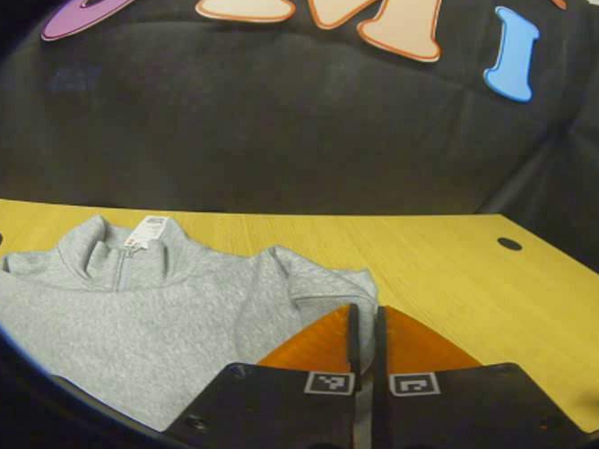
Prompt: Which of point <309, 45> or point <271, 165> is the shorter distance from the camera?
Response: point <309, 45>

Prompt: Which of point <265, 172> or point <464, 323> is the shorter distance from the camera?
Response: point <464, 323>

Prompt: How much distance separates the camera from point <497, 27>? Give it in inches. A rough figure will do. Digits only.
Response: 12

Prompt: What's the range from the camera to point <442, 74>? Give it in inches. A rough figure will do. Digits only.
Response: 14

Prompt: please estimate depth for point <192, 107>
Give it in inches. A rough figure will do. Digits only.
Response: 15

Prompt: Based on this photo, what's the distance between point <497, 27> and point <442, 74>? Give it in inches. A rough figure will do. Digits only.
Response: 7

